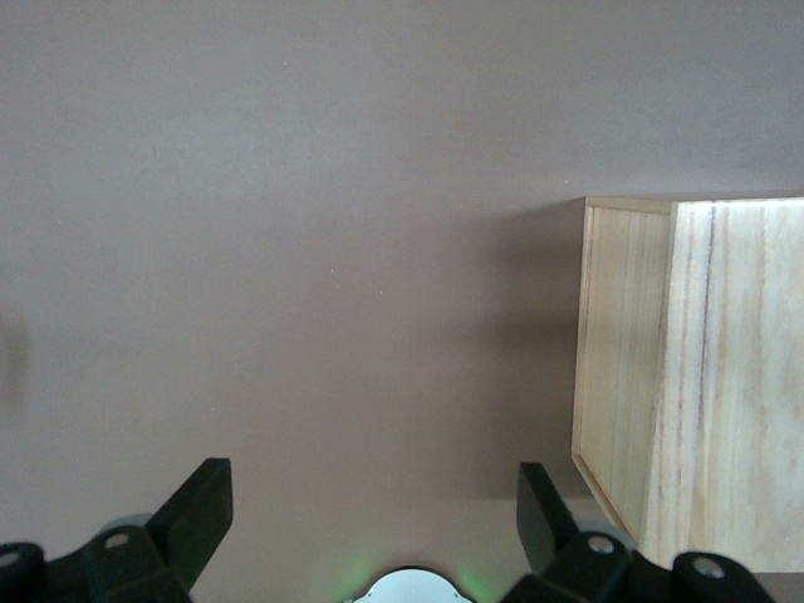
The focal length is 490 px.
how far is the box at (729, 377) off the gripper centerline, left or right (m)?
Right 0.282 meters
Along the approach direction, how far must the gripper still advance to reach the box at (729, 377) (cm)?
24.2 centimeters
